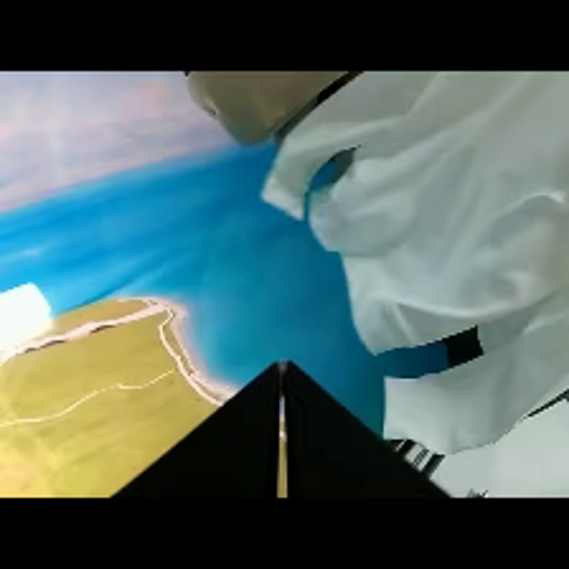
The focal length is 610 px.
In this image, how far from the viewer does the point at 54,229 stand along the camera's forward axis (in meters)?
0.685

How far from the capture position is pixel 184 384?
0.690 m

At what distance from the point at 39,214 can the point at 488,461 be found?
763 mm

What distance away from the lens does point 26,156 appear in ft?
2.323

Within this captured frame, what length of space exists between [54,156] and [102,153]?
6.2 cm

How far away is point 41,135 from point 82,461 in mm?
389

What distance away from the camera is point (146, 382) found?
26.31 inches

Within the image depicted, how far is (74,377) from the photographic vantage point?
0.622 meters

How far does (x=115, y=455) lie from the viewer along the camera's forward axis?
0.610m

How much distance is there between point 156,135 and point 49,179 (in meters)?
0.172

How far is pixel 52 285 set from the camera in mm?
653

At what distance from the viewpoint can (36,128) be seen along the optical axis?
2.384 feet

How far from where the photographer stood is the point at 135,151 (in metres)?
0.797

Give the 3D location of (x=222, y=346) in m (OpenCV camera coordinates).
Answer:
(-0.052, 0.064, 0.738)

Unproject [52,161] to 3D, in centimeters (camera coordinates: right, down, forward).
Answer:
(-25.3, -15.8, 72.5)

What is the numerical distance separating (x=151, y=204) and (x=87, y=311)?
0.588ft

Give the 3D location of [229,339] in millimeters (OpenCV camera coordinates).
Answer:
(-43, 55, 748)

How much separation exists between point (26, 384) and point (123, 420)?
104mm
